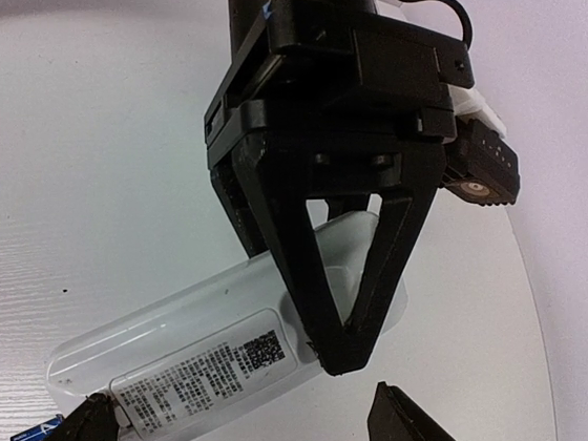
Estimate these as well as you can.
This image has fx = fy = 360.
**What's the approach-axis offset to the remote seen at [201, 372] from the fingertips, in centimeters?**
1.3

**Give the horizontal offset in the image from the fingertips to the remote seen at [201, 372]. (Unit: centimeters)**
1.3 to the left

